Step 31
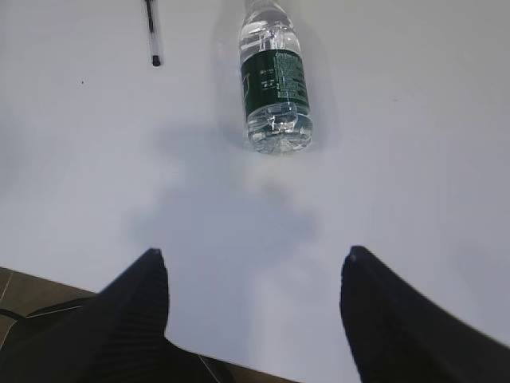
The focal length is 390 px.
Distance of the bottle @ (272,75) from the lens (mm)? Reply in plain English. The bottle @ (272,75) sits about 342 mm away.
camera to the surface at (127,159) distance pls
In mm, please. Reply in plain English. Close to 380 mm.
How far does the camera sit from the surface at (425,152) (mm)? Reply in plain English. About 384 mm from the camera.
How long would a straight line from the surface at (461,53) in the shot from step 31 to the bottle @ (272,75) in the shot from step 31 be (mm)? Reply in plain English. It's about 219 mm.
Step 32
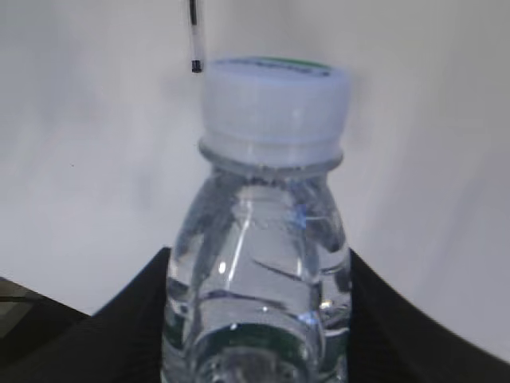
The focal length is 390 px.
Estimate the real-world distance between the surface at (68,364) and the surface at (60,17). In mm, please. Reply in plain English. About 356 mm, straight-line.
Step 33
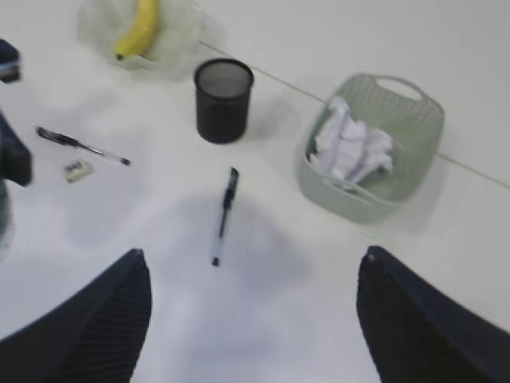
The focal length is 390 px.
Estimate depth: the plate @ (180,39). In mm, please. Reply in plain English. 728 mm.
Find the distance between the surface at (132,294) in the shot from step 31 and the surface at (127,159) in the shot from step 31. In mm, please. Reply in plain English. About 310 mm, straight-line.
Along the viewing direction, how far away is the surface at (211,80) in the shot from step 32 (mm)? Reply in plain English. Somewhere near 335 mm.
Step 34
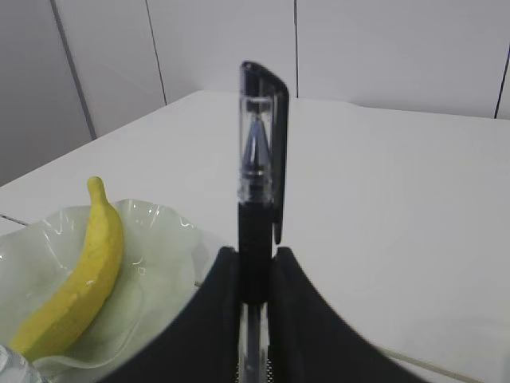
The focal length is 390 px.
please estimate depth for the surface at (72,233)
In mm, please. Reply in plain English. The surface at (72,233) sits about 436 mm away.
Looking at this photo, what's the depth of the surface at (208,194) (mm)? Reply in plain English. Around 564 mm.
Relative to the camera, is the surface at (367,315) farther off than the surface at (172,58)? no
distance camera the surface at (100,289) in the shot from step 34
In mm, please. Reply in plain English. Somewhere near 368 mm.
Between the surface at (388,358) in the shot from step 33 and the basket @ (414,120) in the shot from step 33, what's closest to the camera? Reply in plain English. The surface at (388,358) in the shot from step 33 is closer to the camera.
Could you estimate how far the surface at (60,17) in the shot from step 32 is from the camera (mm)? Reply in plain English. 344 mm from the camera.
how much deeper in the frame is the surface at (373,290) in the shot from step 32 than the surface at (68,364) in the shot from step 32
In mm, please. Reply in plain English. About 25 mm.
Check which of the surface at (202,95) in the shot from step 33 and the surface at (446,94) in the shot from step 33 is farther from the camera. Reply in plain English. the surface at (446,94) in the shot from step 33
